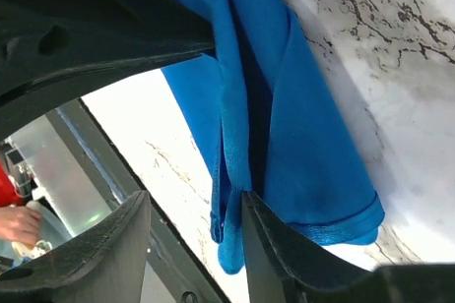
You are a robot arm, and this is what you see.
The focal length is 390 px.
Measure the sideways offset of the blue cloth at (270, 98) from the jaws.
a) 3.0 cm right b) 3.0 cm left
a
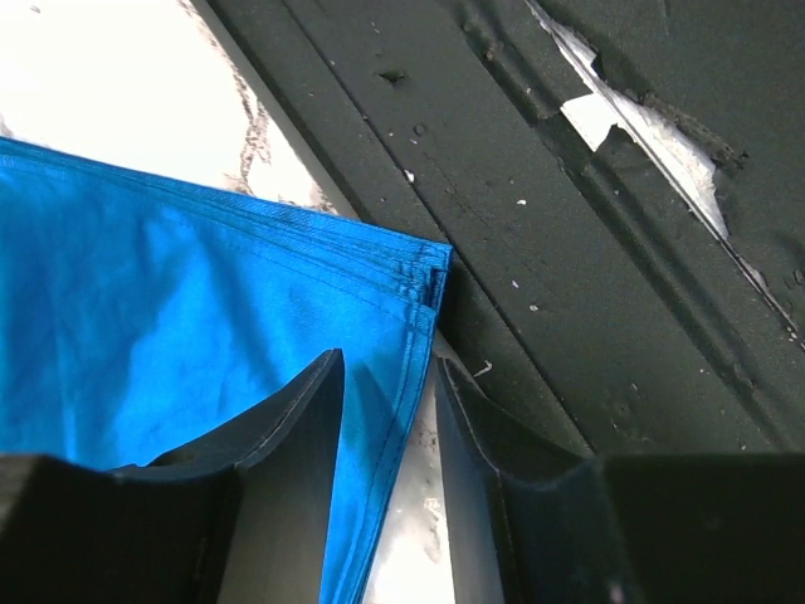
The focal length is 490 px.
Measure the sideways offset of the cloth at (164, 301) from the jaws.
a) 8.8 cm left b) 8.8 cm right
a
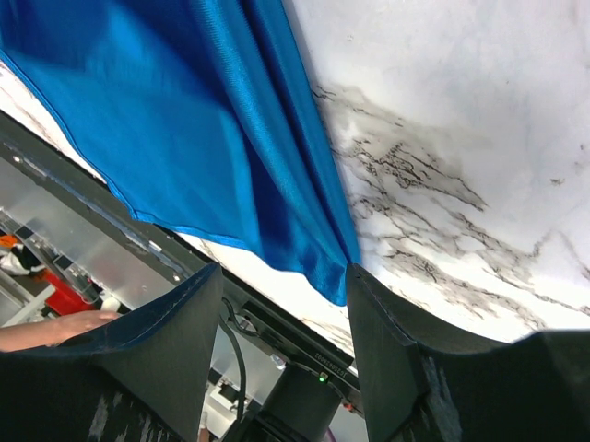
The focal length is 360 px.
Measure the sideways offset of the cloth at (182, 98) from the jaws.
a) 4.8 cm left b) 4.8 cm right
a
